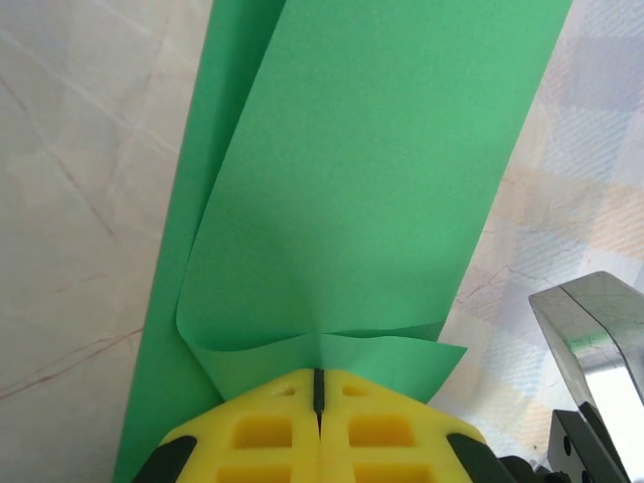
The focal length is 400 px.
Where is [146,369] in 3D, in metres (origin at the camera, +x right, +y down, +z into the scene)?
(-0.028, 0.021, 0.064)

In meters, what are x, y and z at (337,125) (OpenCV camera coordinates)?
(0.004, -0.022, 0.074)

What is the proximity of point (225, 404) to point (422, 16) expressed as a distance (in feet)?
0.28

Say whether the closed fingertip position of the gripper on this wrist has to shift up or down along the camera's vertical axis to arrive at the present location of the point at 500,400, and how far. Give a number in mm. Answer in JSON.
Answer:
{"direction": "down", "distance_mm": 53}

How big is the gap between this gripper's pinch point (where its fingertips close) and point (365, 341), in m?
0.02

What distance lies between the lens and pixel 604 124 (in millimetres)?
186

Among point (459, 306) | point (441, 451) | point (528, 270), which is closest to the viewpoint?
point (441, 451)

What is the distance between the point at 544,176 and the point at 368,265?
0.10m

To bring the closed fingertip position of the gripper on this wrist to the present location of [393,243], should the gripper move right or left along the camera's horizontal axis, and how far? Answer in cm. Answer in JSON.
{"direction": "right", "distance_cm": 1.8}

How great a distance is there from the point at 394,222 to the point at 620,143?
0.20m

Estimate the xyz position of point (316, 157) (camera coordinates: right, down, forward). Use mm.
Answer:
(0, -16, 73)

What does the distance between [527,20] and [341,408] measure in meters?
0.11

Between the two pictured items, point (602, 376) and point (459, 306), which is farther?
point (459, 306)

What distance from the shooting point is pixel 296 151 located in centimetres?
7.0

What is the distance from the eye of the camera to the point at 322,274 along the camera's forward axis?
8.5 cm

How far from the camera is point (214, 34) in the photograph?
5.4cm

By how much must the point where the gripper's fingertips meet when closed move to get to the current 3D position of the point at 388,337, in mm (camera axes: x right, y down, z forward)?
(19, -9, 16)

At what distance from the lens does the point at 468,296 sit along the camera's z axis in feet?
0.47

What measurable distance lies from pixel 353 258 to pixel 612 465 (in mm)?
114

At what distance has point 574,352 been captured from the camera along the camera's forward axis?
9.2 cm

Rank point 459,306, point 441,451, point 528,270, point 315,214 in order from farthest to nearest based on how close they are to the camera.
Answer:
point 528,270, point 459,306, point 315,214, point 441,451

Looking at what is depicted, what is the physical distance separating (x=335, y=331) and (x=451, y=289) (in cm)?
5.2

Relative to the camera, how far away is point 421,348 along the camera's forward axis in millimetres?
123

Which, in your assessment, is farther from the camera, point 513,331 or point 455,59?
point 513,331

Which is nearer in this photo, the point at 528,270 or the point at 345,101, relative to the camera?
the point at 345,101

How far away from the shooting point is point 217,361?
0.07m

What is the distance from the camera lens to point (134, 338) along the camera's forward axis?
0.06m
